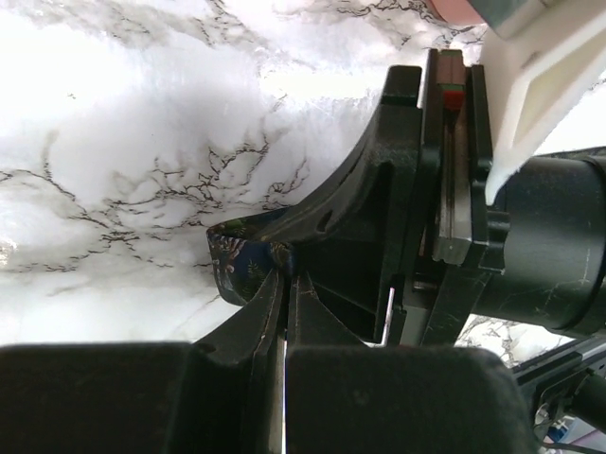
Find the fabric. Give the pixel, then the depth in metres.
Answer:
[238,261], 0.162 metres

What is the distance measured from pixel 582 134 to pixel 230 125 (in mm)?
335

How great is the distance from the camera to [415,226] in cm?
10.2

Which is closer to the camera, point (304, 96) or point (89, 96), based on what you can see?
point (89, 96)

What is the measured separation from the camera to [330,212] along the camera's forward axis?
127 millimetres

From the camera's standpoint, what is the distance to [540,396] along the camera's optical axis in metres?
0.436

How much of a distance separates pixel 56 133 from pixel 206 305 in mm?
104

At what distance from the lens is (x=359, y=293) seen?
14.6 cm

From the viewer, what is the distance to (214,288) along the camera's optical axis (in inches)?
7.74

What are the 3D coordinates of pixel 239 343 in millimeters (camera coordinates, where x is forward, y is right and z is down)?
(77, -14, 23)

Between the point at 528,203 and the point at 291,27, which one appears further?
the point at 291,27

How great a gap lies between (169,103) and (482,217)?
0.137 metres

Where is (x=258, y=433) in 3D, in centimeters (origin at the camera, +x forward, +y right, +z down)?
(6.6, -0.9, 3.6)

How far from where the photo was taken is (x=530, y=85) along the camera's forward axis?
0.075 meters

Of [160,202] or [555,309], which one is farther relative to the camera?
[160,202]

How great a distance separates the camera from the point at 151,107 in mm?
158

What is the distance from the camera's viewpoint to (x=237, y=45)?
0.551 ft

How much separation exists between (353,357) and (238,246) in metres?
0.133
